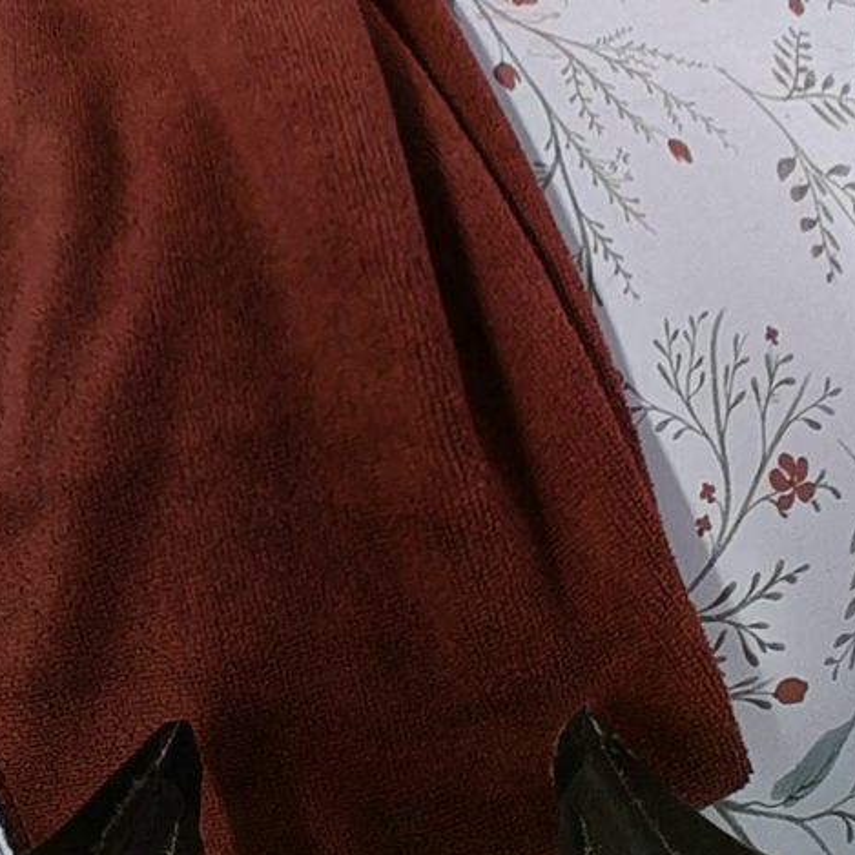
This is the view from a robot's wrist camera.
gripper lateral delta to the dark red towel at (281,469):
Left 17 mm.
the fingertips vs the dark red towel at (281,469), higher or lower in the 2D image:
Lower.
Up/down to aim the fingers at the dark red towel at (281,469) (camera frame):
Up.
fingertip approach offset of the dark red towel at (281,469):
30 mm.
